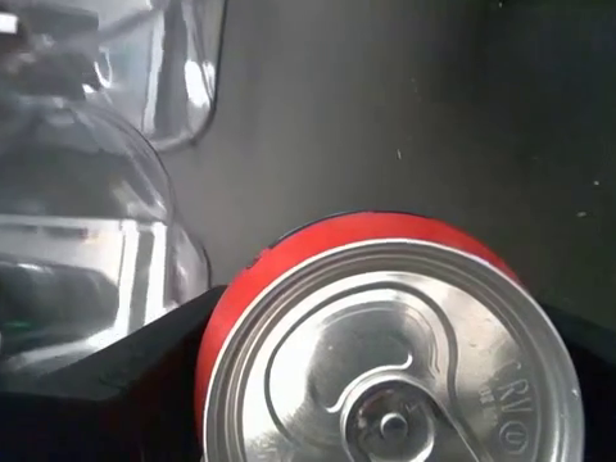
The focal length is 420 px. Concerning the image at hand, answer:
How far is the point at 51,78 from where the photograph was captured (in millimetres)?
215

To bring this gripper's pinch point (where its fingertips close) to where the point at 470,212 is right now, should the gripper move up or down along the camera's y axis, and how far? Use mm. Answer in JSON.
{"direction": "up", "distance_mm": 30}

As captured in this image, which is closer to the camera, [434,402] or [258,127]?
[434,402]

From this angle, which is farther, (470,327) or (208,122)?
(208,122)

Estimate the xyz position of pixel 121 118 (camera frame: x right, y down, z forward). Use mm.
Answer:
(-94, -56, 213)

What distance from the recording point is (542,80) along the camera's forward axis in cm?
22.6

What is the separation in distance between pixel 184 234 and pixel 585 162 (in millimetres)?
216

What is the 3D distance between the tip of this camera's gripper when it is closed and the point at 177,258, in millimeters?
122

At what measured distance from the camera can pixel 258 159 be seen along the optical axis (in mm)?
213

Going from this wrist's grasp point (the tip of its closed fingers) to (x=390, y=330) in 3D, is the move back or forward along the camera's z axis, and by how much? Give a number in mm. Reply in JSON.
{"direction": "back", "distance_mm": 42}

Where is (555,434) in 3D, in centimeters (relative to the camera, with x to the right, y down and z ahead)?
(4.0, 3.3, 6.4)

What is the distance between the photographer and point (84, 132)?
0.693 ft

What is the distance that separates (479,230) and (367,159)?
68 millimetres

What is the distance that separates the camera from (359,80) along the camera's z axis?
222mm

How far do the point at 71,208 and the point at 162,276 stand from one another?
5.5 cm

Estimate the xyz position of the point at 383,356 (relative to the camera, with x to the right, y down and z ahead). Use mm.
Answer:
(12, 20, 66)

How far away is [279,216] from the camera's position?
20.8 cm

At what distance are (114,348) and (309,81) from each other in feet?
0.60

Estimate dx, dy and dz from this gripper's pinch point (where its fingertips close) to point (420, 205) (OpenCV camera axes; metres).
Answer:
(0.043, -0.033, 0.104)

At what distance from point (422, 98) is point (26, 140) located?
0.663 ft

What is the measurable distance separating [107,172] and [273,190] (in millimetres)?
82

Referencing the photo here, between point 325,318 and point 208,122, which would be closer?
point 325,318

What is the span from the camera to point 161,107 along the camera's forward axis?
0.21m

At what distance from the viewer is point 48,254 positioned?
200mm

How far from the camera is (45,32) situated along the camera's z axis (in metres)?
0.22
